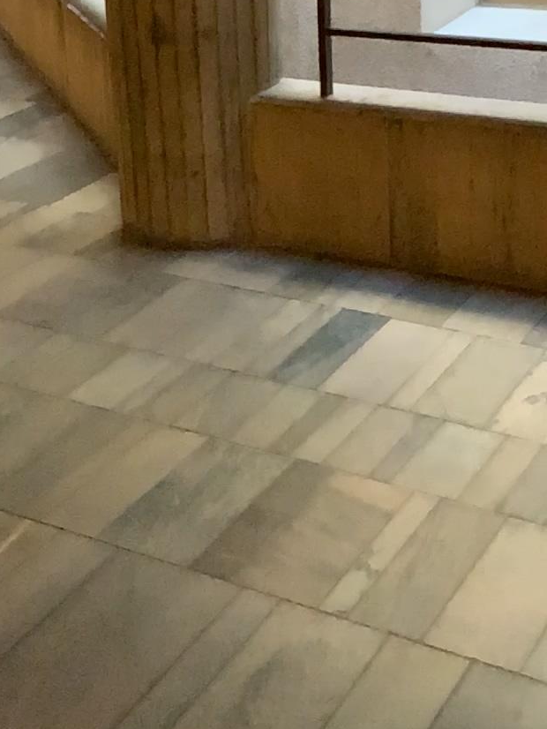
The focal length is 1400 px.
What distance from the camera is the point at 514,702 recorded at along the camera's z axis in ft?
7.99

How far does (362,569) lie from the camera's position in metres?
2.79

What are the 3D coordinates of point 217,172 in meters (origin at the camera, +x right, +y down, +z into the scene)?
(-0.17, -0.58, 4.23)

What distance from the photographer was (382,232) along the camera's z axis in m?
4.09

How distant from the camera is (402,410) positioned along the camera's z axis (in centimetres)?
336

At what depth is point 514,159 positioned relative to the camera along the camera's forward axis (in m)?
3.83

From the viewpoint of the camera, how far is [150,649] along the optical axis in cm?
260

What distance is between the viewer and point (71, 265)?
4218 millimetres

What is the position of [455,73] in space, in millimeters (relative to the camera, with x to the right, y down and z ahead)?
(550, -872, 4172)

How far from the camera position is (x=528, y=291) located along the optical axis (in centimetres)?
394

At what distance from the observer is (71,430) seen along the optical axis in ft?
10.9
